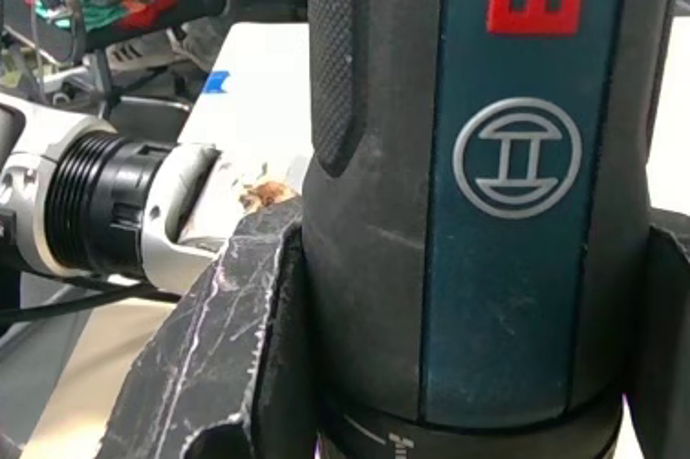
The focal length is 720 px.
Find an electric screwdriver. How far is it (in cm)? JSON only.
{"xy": [487, 50], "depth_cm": 6.2}
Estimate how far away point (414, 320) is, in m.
0.07
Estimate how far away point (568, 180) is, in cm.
6.6
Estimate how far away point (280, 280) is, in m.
0.07
